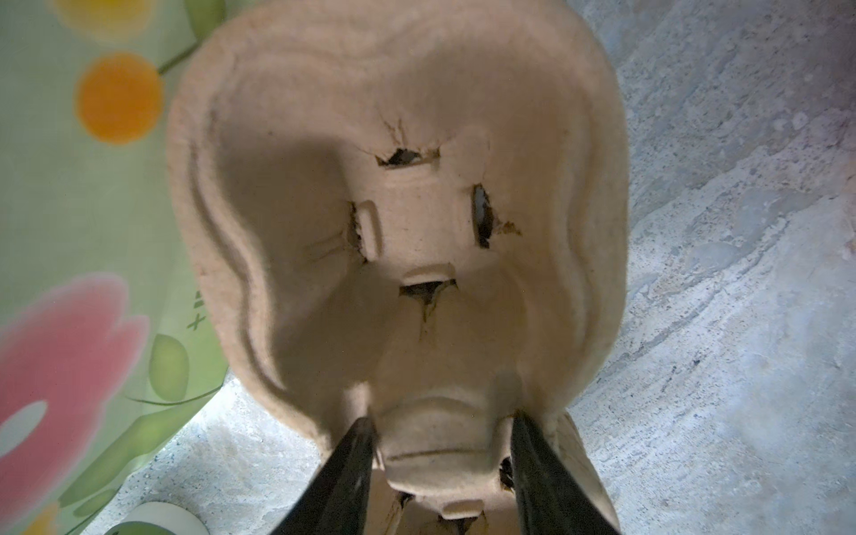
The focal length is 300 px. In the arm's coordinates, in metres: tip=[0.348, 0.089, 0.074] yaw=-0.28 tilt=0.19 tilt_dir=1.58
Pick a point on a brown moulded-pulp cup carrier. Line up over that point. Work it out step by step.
Brown moulded-pulp cup carrier: at (417, 208)
Spot straight below the gripper: (437, 435)
Error right in the image: about -0.008 m
Error up in the image: about 0.063 m
Image right, in the arm's axes = (cos(yaw), sin(yaw)) = (cos(-0.28), sin(-0.28)) = (0.961, -0.276)
Image up, in the arm's axes = (-sin(yaw), cos(yaw)) = (0.276, 0.961)
Move = error right * image right + error up * image up = -0.008 * (0.961, -0.276) + 0.063 * (0.276, 0.961) = (0.010, 0.063) m
Target = tip + move = (0.348, 0.089) + (0.010, 0.063) = (0.358, 0.152) m
Length of the move = sqrt(0.010^2 + 0.063^2) = 0.064 m
Already lined up (within 0.02 m)? 0.064 >= 0.02, so no
